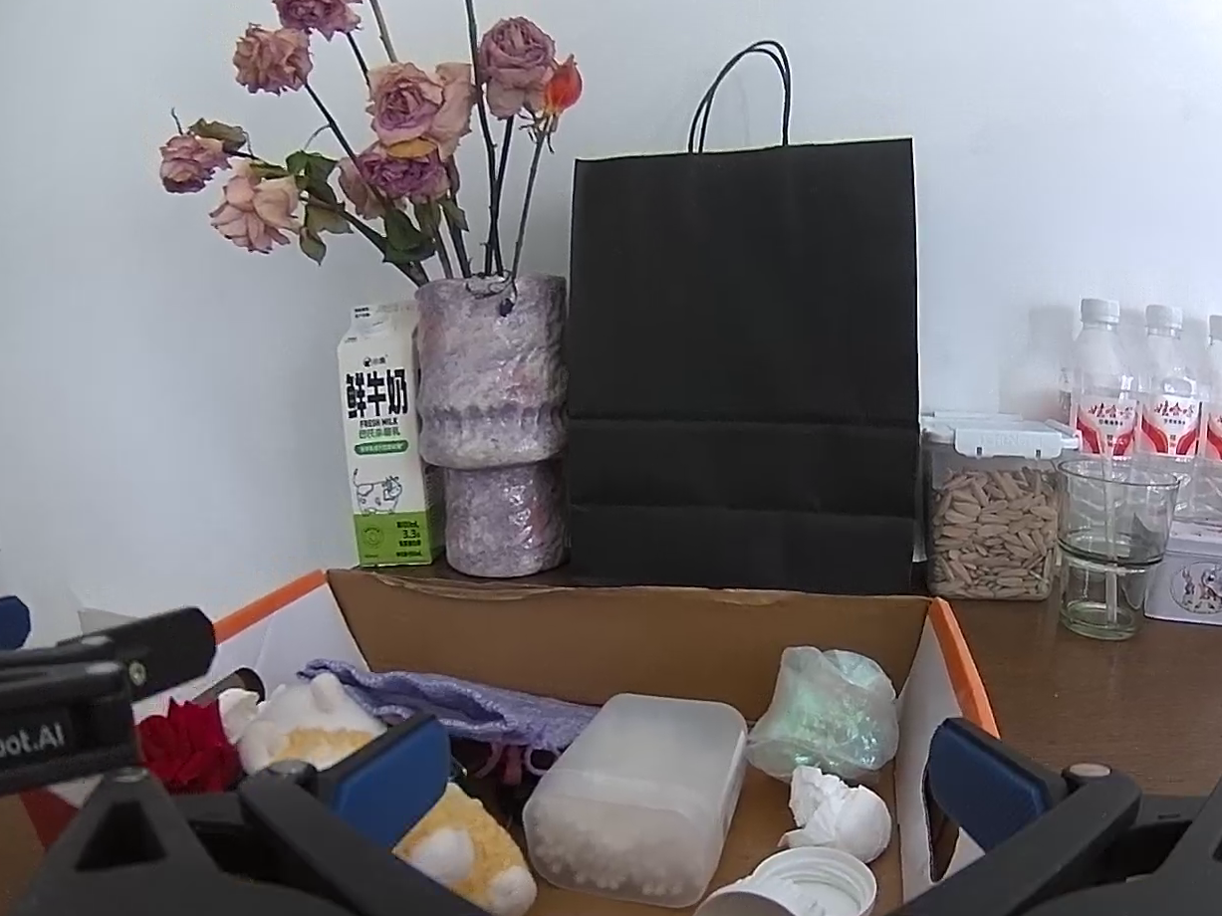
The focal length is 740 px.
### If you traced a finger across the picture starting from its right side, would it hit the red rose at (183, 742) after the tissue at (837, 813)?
Yes

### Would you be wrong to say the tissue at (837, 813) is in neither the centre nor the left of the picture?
No

